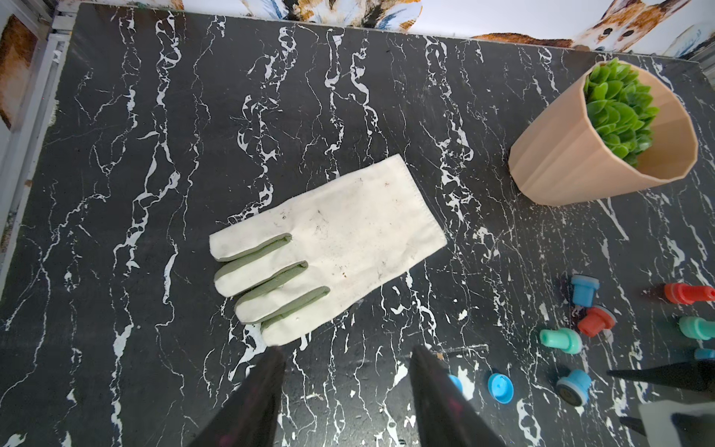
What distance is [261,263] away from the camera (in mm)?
272

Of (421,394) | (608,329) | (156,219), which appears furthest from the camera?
(608,329)

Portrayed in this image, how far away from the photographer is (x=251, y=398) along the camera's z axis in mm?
67

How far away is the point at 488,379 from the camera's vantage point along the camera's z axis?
0.28 metres

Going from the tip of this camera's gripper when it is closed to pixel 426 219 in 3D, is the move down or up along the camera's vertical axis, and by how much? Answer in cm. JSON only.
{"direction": "up", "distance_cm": 4.9}

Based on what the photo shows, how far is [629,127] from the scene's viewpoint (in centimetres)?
25.4

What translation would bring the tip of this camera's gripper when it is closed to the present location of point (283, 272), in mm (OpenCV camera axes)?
(-73, 4, 177)

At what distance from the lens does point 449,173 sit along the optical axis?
35.1 cm

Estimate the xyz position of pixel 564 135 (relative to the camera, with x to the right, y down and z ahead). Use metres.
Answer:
(0.232, -0.084, 0.268)

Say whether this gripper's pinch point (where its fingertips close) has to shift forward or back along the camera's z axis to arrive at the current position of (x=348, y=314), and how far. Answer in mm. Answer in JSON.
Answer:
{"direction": "forward", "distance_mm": 185}

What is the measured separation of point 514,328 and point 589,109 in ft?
0.79

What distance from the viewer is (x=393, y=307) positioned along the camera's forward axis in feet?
0.95

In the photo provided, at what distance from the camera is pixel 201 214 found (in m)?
0.28

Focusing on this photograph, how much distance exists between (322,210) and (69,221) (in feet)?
0.87

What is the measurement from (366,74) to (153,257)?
354 millimetres

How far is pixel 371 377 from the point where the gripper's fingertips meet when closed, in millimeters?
205

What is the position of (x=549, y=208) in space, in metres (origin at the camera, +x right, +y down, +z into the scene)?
(0.289, -0.013, 0.361)

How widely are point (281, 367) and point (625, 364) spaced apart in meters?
0.46

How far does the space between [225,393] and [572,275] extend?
433 mm

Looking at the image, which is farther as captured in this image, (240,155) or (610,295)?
(610,295)

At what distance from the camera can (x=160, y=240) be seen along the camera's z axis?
0.890 ft

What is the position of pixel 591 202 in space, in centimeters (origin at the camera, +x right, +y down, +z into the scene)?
(36.4, -2.2, 37.5)

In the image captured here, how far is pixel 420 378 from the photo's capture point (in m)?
0.08

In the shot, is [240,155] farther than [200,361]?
Yes

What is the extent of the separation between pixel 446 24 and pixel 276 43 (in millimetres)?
295

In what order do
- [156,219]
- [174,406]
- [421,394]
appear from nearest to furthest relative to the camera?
[421,394] → [174,406] → [156,219]

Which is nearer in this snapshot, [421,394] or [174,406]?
[421,394]
